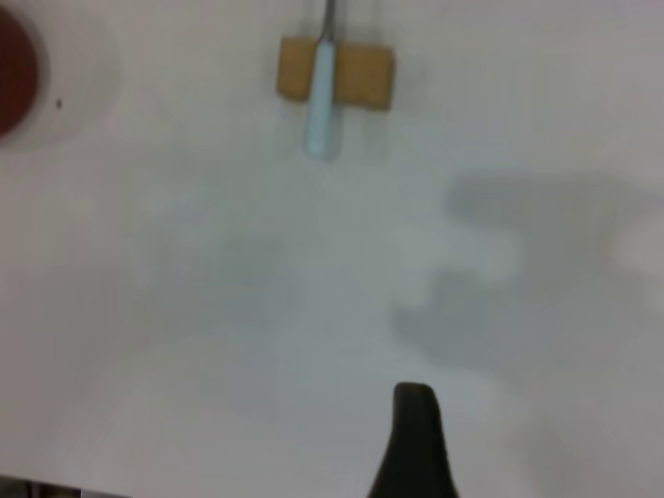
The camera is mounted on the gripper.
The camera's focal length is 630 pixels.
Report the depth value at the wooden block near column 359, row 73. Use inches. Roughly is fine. 14
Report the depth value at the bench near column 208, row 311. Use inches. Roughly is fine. 15
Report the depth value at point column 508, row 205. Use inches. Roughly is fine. 14
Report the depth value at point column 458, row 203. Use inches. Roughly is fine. 14
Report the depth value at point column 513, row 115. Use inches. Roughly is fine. 14
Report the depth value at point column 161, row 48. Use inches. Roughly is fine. 15
